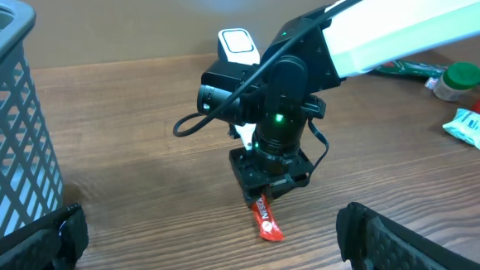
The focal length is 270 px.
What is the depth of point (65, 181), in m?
0.439
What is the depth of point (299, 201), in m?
0.436
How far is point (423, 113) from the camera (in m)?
0.641
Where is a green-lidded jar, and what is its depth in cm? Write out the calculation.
Pixel: (460, 78)
Edge pixels: (448, 69), (465, 92)
Size in the image = √((465 − 448)² + (92 − 69)²) = 29 px
Actual size ≈ 6.7 cm
Distance = focal length × actual size / size in the image = 270 × 6.7 / 29 = 62.4 cm
